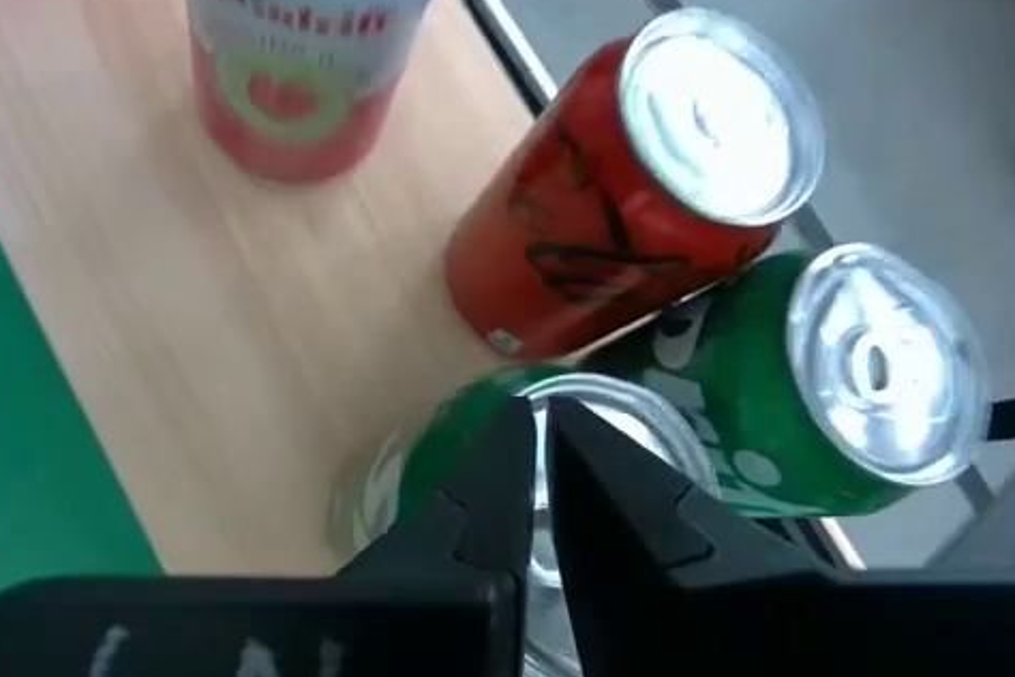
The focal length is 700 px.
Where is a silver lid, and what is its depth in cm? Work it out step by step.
Location: (716, 101)
Endpoints: (638, 36), (805, 203)
Size in pixels = sqrt((805 - 638)^2 + (203 - 36)^2) = 236 px
Real size ≈ 5.5 cm
Distance = focal length * real size / size in pixels = 700 * 5.5 / 236 = 16.3 cm
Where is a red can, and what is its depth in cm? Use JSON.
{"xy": [654, 178], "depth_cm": 15.2}
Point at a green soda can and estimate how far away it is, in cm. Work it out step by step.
Location: (816, 365)
Endpoints: (740, 277), (867, 513)
Size in pixels = sqrt((867 - 740)^2 + (513 - 277)^2) = 268 px
Real size ≈ 6.0 cm
Distance = focal length * real size / size in pixels = 700 * 6.0 / 268 = 15.7 cm
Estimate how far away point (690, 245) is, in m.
0.158
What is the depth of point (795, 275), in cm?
15.7
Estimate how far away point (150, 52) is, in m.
0.245
